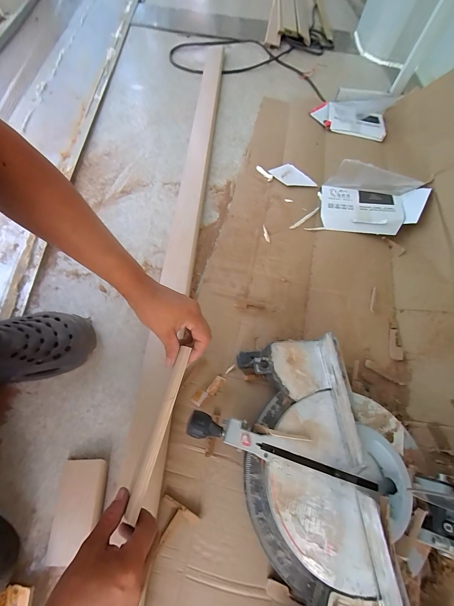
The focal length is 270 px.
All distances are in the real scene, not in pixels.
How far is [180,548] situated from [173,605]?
0.203 ft

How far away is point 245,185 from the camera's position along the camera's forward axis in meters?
0.78

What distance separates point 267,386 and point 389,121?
99.1 centimetres

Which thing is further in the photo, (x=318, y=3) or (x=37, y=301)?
(x=318, y=3)

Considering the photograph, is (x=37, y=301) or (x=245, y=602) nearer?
(x=245, y=602)

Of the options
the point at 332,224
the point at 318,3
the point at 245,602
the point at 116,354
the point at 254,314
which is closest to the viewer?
the point at 245,602

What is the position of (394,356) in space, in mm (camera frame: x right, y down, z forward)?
(349, 111, 567)

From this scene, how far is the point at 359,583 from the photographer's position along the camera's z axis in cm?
35.3

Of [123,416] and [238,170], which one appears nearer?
[123,416]

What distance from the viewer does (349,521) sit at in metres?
0.38

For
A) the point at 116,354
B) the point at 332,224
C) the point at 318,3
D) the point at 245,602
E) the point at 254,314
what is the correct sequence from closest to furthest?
the point at 245,602 → the point at 116,354 → the point at 254,314 → the point at 332,224 → the point at 318,3

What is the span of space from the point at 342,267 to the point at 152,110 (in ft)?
2.70

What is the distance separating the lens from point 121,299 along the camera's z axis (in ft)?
1.96

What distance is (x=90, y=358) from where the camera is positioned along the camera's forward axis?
20.76 inches

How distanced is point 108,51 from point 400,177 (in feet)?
3.65

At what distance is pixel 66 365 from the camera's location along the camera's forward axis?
1.632ft

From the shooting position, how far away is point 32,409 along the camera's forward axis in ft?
1.57

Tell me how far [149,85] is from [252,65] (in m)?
0.41

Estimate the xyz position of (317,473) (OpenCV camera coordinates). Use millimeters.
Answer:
(135, 254, 406)

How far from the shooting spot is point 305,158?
1015 mm

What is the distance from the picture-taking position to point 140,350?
0.55 meters

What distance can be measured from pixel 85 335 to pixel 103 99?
0.84 meters

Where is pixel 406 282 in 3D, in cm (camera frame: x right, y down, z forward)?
(42.2, -4.7, 63.9)
